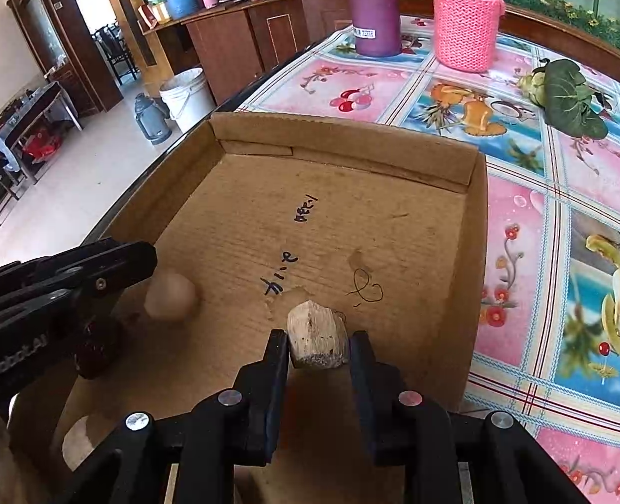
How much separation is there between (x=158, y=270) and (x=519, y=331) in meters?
0.216

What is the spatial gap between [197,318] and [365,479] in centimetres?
11.8

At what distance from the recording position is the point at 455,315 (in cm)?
12.1

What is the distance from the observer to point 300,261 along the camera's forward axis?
0.168 meters

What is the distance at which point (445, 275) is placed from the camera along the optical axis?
14.9 cm

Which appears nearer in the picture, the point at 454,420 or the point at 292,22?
the point at 454,420

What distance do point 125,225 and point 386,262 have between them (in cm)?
16.9

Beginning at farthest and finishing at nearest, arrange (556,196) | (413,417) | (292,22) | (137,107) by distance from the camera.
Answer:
(137,107), (292,22), (556,196), (413,417)

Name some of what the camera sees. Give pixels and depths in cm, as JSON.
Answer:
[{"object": "pale chunk", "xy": [318, 334], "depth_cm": 11.7}, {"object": "box", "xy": [473, 264], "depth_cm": 12.1}]

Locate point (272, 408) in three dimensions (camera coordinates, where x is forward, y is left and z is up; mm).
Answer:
(78, 11, -44)

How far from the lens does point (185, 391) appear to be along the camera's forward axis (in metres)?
0.135

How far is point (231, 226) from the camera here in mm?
193

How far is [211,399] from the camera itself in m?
0.076

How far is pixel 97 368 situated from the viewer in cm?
14.1

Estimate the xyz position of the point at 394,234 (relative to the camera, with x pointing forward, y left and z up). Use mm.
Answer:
(169, -48, 10)

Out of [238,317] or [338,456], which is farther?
[238,317]

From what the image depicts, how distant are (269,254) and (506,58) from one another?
41.2cm

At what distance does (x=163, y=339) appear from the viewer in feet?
0.508
